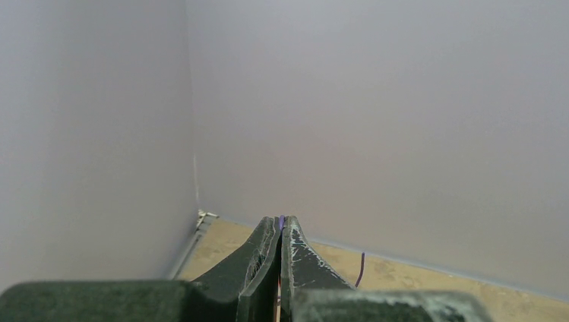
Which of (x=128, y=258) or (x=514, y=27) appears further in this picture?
(x=128, y=258)

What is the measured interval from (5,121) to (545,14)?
2.479 feet

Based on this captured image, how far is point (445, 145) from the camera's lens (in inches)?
26.74

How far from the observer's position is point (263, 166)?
2.729ft

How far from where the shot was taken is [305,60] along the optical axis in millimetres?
650

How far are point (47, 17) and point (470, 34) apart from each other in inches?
24.17

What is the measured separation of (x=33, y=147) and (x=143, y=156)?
239 mm

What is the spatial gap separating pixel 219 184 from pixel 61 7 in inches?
22.91

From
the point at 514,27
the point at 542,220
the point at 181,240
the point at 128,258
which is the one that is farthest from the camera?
the point at 181,240

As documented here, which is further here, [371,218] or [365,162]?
[371,218]

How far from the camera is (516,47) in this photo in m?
0.545

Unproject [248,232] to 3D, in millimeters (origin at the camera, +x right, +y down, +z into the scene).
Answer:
(-102, 207, 943)

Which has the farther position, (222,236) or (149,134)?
(222,236)

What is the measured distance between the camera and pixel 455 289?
0.849 metres

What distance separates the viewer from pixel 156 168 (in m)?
0.684

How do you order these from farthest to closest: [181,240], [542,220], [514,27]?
[181,240] → [542,220] → [514,27]

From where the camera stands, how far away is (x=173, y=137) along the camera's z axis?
72.3 centimetres

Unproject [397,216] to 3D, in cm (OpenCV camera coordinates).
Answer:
(29.1, 14.4, 82.3)

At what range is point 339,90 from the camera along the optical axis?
0.668m

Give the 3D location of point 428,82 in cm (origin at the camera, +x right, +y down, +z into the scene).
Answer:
(27.5, -15.1, 61.4)

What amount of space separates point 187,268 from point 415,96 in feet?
2.207

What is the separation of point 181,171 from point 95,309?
0.808 m

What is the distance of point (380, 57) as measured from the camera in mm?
611
